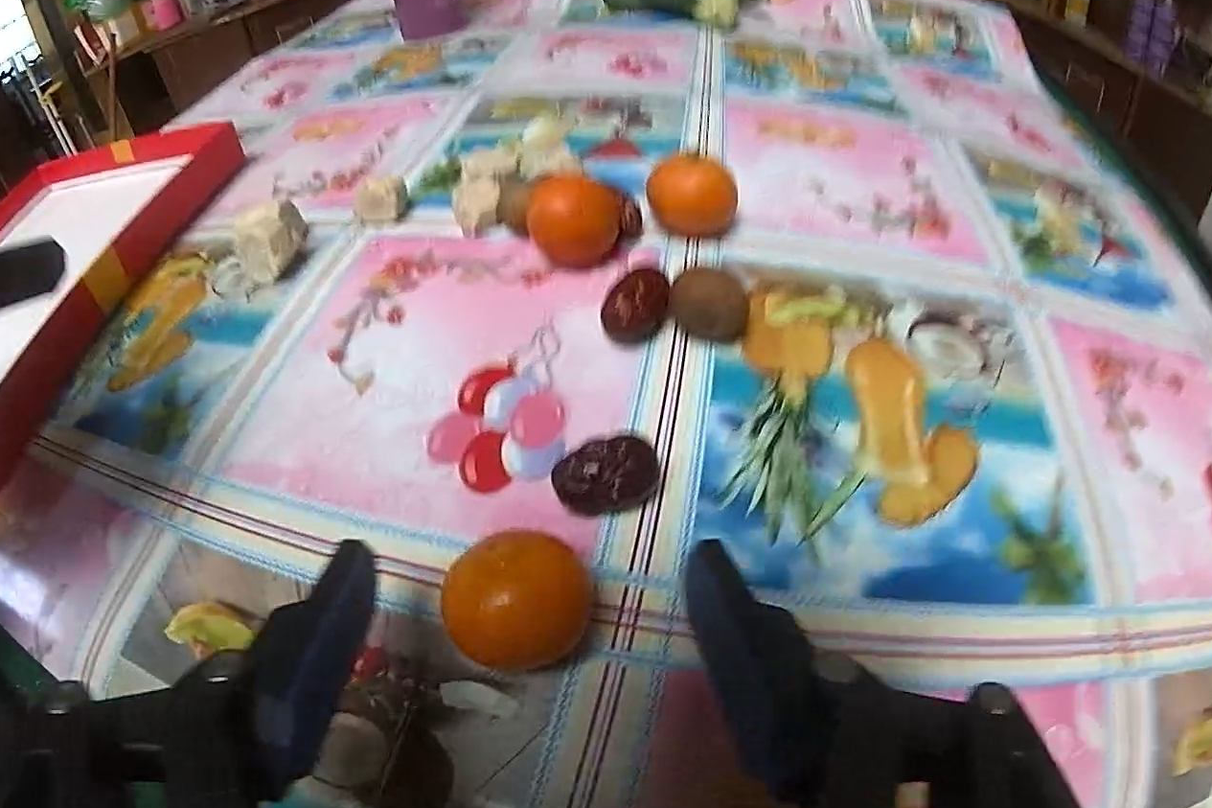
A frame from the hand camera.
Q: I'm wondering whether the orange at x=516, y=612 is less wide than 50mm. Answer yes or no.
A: Yes.
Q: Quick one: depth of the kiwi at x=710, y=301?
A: The depth is 169mm.
